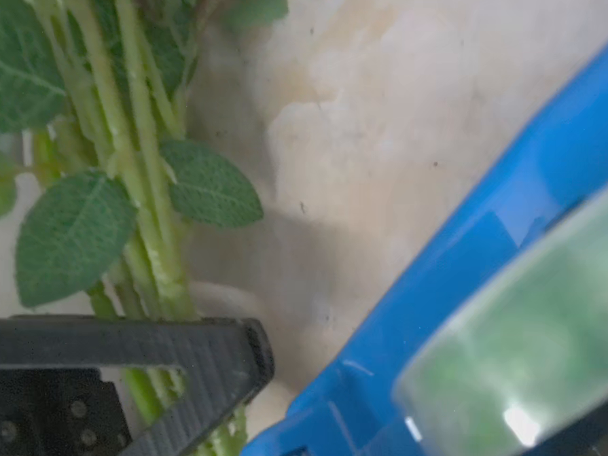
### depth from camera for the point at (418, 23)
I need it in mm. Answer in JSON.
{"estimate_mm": 111}

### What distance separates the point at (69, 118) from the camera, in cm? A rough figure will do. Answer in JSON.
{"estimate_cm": 12}

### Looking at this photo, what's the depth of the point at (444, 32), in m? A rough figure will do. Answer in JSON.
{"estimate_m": 0.11}

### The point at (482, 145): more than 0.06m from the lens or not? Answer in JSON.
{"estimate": true}

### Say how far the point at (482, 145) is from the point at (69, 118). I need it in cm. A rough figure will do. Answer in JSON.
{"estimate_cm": 10}

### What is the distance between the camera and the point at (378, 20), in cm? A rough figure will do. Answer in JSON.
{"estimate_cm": 12}

